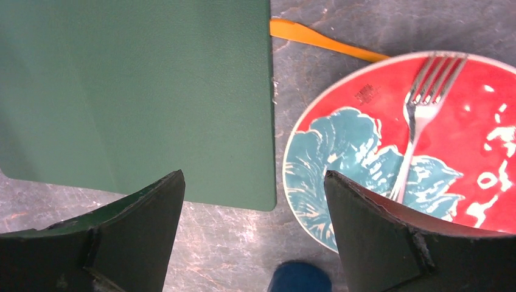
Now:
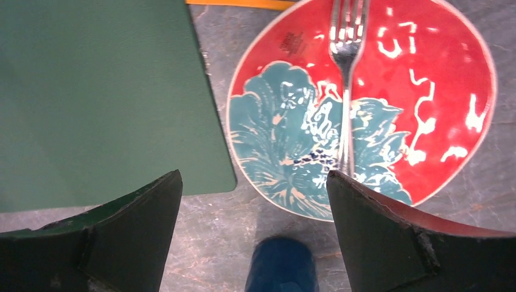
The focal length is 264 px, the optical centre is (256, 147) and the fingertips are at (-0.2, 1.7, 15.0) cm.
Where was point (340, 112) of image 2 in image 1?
[397, 164]
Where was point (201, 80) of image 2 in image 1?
[266, 106]
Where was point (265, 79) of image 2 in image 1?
[332, 121]
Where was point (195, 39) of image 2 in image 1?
[270, 68]
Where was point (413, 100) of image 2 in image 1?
[478, 169]
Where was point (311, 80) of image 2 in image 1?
[376, 130]
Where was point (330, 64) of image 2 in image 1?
[400, 119]
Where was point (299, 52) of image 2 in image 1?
[372, 102]
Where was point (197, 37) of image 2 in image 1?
[272, 67]
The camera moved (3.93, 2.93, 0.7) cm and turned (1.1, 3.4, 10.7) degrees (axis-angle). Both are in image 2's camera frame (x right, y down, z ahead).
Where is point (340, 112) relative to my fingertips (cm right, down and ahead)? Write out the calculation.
In image 1: (397, 164)
Lens distortion: small
With the camera's turn undone = (397, 164) rotated by (-1.1, -3.4, -10.7) degrees = (379, 144)
Disparity in x = 379 − 340 = 39 px
Pixels from centre = 379 − 256 = 123 px
Depth = (focal length × move right − pixels from centre × move ahead) ÷ disparity = (264 × 3.93 − 123 × 0.7) ÷ 39 = (1037.52 − 86.1) ÷ 39 = 951.42 ÷ 39 = 24.4 cm
Right of the camera = (x − centre x) × depth ÷ focal length = (340 − 256) × 24.4 ÷ 264 = 7.8 cm
Down from the camera = (y − centre y) × depth ÷ focal length = (112 − 147) × 24.4 ÷ 264 = -3.2 cm
From the fingertips = (right, down, depth) − fingertips = (7.8, -3.2, 24.4) − (-0.2, 1.7, 15.0) = (8.0, -4.9, 9.4) cm
Between the fingers? no
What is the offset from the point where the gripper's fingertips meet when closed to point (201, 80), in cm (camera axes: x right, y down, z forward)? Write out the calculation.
In image 1: (266, 106)
Lens distortion: small
With the camera's turn undone = (266, 106) rotated by (-1.1, -3.4, -10.7) degrees = (243, 111)
Disparity in x = 243 − 201 = 42 px
Pixels from centre = 243 − 256 = -13 px
Depth = (focal length × move right − pixels from centre × move ahead) ÷ disparity = (264 × 3.93 − (-13) × 0.7) ÷ 42 = (1037.52 − (-9.1)) ÷ 42 = 1046.62 ÷ 42 = 24.9 cm
Right of the camera = (x − centre x) × depth ÷ focal length = (201 − 256) × 24.9 ÷ 264 = -5.2 cm
Down from the camera = (y − centre y) × depth ÷ focal length = (80 − 147) × 24.9 ÷ 264 = -6.3 cm
From the fingertips = (right, down, depth) − fingertips = (-5.2, -6.3, 24.9) − (-0.2, 1.7, 15.0) = (-5.0, -8.0, 9.9) cm
Between the fingers? no
